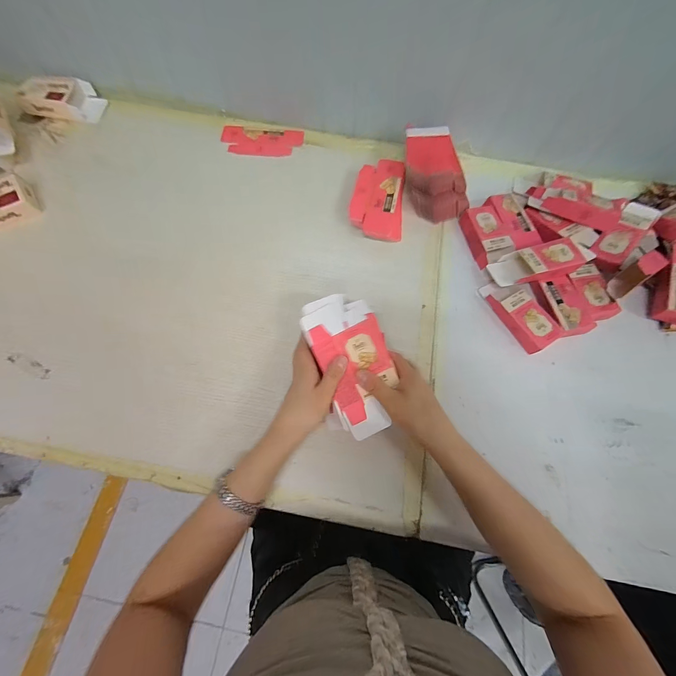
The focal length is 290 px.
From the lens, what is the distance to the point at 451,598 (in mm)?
446

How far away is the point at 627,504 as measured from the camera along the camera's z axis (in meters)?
0.392

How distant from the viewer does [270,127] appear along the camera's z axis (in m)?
0.615

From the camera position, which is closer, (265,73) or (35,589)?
(265,73)

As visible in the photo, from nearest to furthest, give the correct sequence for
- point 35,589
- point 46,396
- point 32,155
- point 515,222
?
point 46,396 < point 515,222 < point 32,155 < point 35,589

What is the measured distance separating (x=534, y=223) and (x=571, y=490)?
42.4 centimetres

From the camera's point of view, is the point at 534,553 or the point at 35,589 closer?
the point at 534,553

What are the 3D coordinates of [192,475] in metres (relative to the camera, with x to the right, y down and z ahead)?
(-0.192, 0.181, 0.388)

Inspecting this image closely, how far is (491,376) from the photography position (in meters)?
0.440

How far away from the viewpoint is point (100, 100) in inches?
24.30

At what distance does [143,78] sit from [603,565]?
1.104 m

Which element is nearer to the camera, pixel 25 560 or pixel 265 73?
pixel 265 73

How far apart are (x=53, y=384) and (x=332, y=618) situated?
47.5cm

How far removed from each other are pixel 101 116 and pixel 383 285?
706mm

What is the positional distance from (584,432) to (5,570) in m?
1.605

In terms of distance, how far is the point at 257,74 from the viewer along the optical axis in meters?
0.580

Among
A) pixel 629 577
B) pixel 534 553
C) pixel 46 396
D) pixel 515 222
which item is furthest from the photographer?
pixel 515 222

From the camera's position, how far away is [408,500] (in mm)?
380

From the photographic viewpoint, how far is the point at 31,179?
1.755 feet

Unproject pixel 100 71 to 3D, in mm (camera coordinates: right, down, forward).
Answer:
(-487, -547, 603)

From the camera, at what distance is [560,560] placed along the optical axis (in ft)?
0.911

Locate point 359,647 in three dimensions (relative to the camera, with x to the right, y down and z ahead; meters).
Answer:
(0.016, 0.236, 0.224)

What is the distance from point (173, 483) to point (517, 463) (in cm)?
45.5
